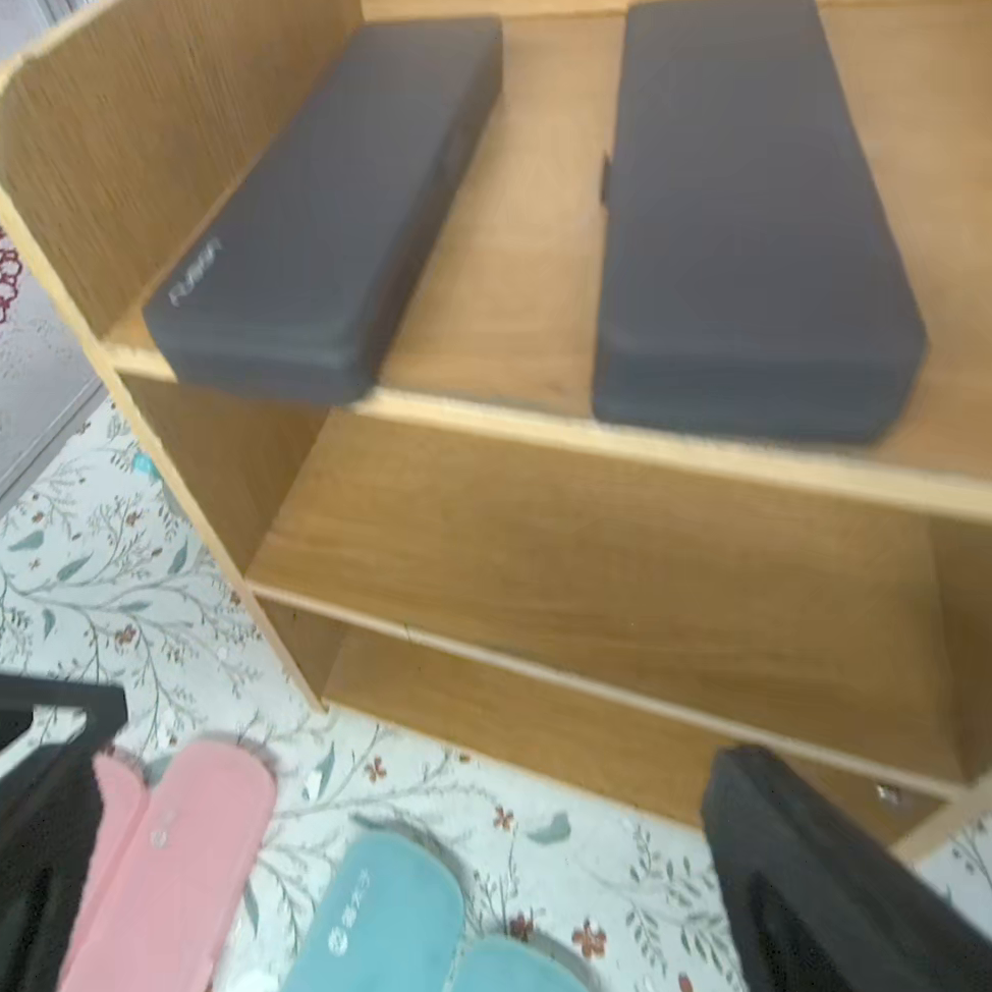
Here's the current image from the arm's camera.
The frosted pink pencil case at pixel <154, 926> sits 16.7 inches from the gripper's fingertips.
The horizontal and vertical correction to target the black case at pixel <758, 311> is 3.2 inches to the right and 1.4 inches up.
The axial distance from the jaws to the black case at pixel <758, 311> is 3.4 inches.
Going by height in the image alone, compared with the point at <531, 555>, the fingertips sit lower.
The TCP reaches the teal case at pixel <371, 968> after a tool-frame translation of 0.7 inches to the left, 13.4 inches down and 5.7 inches forward.
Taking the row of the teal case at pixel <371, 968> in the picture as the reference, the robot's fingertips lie above it.
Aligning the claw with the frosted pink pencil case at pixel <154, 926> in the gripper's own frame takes 5.8 inches to the left and 14.0 inches down.
